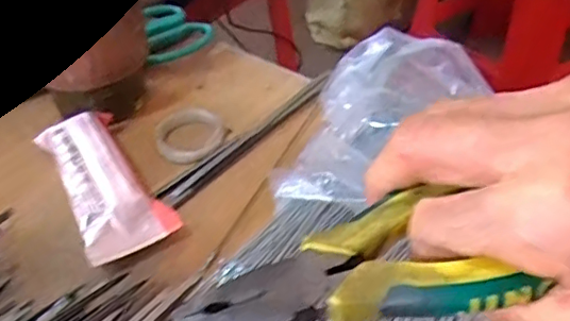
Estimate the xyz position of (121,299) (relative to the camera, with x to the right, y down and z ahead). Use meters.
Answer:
(-0.085, 0.072, 0.314)

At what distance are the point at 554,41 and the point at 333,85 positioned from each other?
1140 millimetres

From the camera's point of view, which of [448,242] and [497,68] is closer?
[448,242]

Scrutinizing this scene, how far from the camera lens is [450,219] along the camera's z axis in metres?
0.18

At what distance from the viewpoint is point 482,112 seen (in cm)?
19.2

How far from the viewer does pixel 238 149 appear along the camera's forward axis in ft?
1.36

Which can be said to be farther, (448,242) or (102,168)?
(102,168)

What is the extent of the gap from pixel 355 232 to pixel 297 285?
0.03 m

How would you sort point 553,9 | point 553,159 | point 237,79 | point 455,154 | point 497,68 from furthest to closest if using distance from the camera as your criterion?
point 497,68 > point 553,9 > point 237,79 > point 455,154 > point 553,159

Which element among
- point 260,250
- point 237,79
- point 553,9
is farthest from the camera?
point 553,9

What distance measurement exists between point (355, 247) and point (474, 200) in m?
0.04

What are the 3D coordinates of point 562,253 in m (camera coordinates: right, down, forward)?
(0.070, 0.024, 0.154)

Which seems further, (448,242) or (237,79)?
(237,79)

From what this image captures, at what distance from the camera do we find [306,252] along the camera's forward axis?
0.640ft

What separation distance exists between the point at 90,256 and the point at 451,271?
21.9 cm

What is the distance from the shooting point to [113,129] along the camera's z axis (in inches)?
16.89

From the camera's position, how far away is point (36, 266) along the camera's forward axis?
0.34 metres

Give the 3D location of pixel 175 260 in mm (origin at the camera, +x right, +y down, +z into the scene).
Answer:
(-62, 57, 342)

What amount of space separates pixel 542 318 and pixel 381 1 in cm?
152.4

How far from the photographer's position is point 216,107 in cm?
46.9

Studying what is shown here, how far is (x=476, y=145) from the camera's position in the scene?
0.18 metres

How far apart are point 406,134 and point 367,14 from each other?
4.951 ft

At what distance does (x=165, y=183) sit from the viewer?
1.299 ft
